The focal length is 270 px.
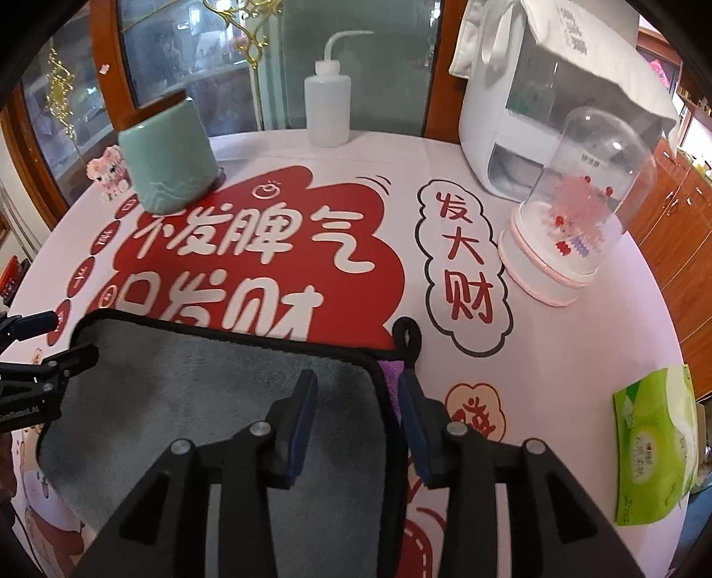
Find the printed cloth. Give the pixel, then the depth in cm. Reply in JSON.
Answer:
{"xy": [556, 355], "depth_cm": 18.0}

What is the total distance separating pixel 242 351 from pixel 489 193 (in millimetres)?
325

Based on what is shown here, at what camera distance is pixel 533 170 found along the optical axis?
0.228 metres

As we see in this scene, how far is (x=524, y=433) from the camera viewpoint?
0.489 feet

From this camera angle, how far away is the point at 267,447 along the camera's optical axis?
0.072 meters

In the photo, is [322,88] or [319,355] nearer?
[319,355]

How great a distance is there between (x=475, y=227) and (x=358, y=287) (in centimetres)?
14.7

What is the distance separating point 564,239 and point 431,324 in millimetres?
144

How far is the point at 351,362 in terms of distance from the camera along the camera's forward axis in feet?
0.538

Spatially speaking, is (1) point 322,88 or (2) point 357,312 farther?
(1) point 322,88

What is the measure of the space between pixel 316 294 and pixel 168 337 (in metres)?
0.122

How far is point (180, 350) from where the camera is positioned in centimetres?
16.5

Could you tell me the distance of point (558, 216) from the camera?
0.173 m

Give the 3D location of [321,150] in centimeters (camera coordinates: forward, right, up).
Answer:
(33.3, -4.9, 21.7)

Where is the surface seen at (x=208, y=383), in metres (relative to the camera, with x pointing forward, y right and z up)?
(0.155, -0.097, -0.051)

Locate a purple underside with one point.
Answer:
[392,371]

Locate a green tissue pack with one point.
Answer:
[653,445]

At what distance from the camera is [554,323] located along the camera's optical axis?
19.7 centimetres

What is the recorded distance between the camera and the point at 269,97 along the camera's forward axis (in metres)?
0.369
